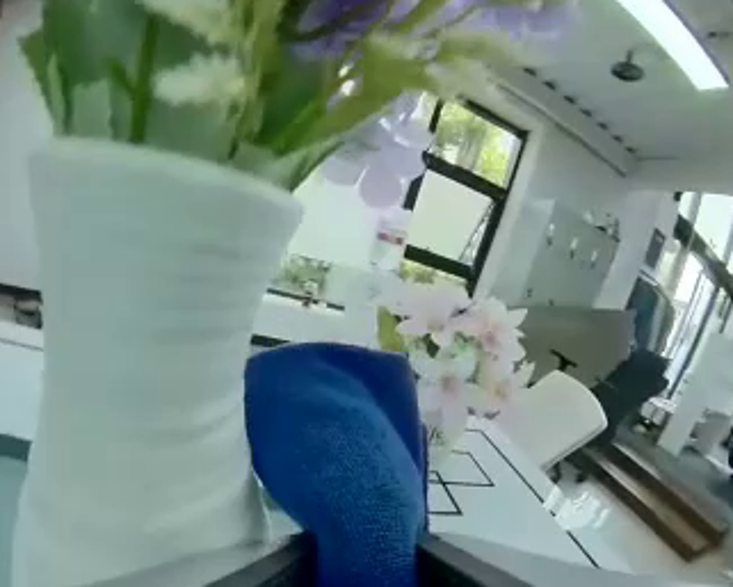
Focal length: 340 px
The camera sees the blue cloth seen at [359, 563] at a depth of 6.8 cm.
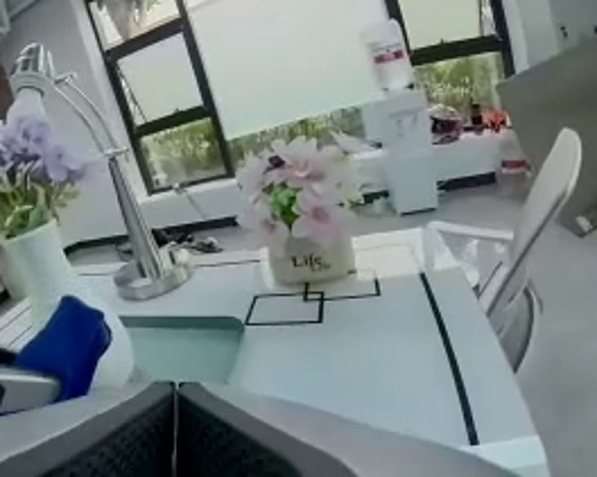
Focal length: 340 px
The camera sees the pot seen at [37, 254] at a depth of 25.1 cm.
